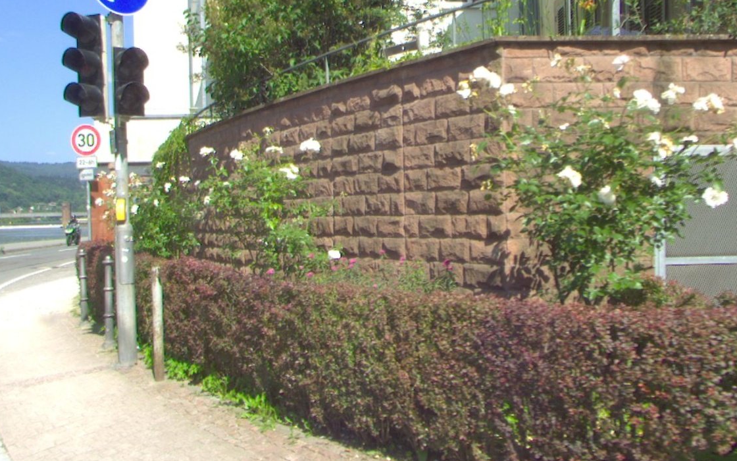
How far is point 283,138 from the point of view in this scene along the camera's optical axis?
22.5 feet

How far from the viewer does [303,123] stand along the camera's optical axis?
6.59 m

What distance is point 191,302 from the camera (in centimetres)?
503

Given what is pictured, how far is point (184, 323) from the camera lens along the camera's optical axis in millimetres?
5230

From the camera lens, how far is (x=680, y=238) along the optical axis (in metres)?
3.43

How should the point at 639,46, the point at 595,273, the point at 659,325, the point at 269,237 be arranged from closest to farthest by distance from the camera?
the point at 595,273, the point at 659,325, the point at 639,46, the point at 269,237

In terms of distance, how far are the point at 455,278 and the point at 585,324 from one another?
3.55 ft

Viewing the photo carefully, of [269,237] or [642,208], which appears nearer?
[642,208]

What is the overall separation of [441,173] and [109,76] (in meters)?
3.04

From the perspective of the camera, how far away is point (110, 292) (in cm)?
645

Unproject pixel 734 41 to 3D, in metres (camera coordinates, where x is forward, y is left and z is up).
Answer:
(4.66, -2.65, 1.31)

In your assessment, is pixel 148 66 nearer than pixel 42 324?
Yes

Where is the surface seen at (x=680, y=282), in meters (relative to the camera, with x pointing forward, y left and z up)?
(4.67, -2.26, -0.37)

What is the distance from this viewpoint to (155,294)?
5917 mm

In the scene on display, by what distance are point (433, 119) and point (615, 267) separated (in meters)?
2.29

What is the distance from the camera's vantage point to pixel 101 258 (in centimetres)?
733

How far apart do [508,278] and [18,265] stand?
18.6m

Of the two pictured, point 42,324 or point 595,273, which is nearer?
point 595,273

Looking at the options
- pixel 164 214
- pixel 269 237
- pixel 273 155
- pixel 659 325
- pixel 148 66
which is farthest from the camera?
pixel 164 214

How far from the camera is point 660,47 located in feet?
15.4

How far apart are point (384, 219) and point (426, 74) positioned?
1.22 metres

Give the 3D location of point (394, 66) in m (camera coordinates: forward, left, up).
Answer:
(5.34, -0.22, 1.31)

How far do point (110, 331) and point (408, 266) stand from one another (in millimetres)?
3511
